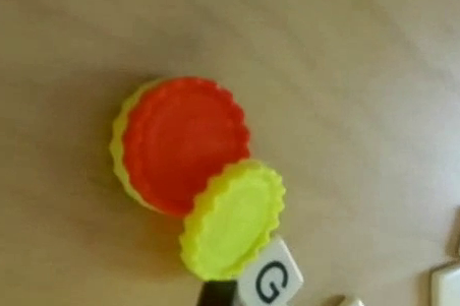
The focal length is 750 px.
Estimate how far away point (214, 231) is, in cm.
17.1
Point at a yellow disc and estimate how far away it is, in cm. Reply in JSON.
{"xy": [232, 220], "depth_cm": 17.5}
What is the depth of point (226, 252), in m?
0.179
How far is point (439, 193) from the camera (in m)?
0.249
